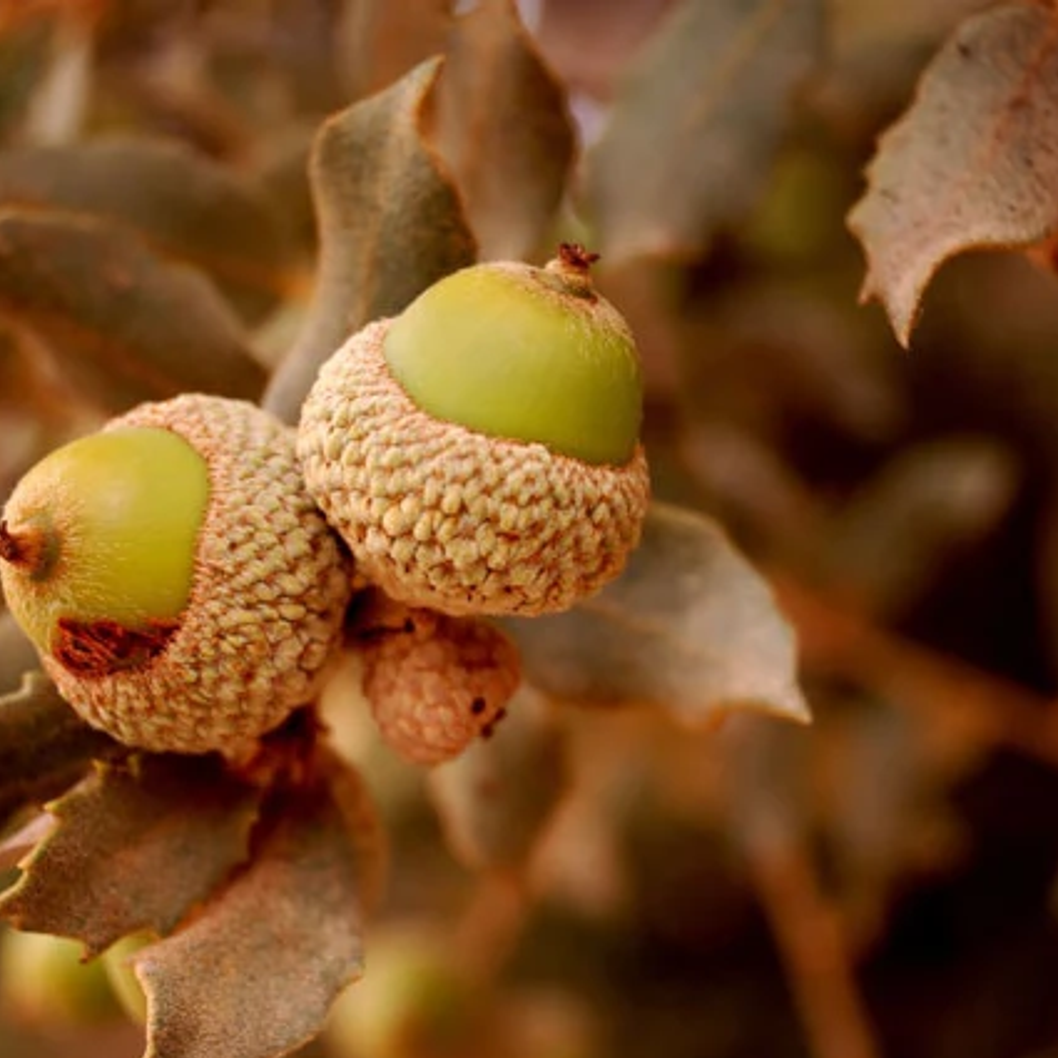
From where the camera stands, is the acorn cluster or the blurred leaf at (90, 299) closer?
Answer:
The acorn cluster.
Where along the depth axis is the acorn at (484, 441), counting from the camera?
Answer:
13 cm.
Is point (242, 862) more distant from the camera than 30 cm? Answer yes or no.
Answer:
No.
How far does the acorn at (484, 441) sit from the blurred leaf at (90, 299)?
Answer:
4 cm.
